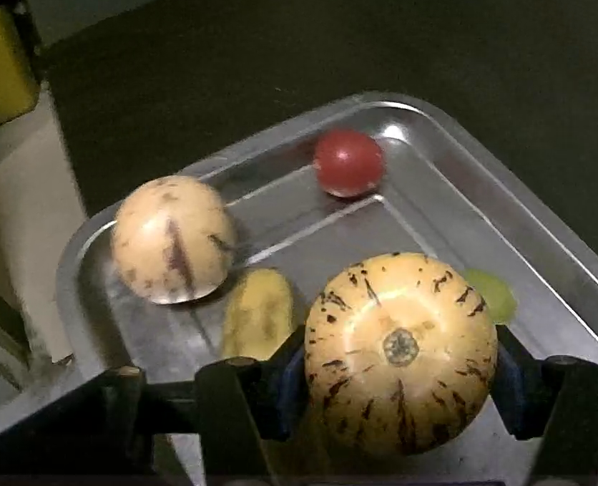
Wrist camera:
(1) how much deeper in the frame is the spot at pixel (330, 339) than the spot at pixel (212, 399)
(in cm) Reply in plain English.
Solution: Around 3.3 cm deeper.
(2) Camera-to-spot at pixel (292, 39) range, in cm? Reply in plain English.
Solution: Roughly 33.2 cm.
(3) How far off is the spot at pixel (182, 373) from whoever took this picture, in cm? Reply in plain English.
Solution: Its depth is about 20.7 cm.
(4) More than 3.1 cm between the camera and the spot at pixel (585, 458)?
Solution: Yes.
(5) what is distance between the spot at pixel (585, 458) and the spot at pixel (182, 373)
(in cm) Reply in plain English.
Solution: Around 17.0 cm.
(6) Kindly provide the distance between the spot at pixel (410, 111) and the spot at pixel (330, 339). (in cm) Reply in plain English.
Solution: It comes to 16.6 cm.
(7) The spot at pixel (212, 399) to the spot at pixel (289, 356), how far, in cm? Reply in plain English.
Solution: roughly 3.8 cm
